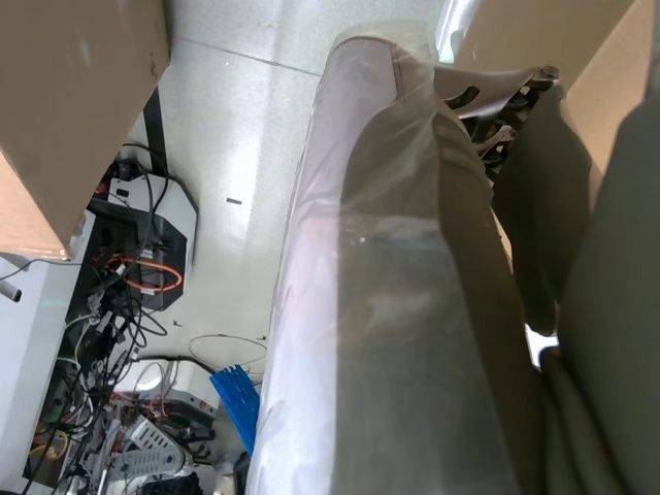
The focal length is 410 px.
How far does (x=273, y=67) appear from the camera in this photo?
2.505 feet

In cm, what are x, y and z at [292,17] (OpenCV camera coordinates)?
(-6.9, -39.1, 68.4)

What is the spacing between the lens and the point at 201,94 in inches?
32.62

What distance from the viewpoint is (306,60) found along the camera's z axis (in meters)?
0.74

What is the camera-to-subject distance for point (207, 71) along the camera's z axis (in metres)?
0.79

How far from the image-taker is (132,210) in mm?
924

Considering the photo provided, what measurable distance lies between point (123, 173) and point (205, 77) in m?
0.33

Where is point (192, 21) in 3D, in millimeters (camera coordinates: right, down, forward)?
(-247, -397, 706)

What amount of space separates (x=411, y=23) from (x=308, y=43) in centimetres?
18.1

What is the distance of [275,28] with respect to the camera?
0.70m

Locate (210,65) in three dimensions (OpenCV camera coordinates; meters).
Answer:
(-0.234, -0.349, 0.775)

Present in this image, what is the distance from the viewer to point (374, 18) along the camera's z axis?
664mm

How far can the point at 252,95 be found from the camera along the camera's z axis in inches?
32.17

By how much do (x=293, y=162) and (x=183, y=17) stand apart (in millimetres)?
367

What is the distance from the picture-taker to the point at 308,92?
79.8 cm
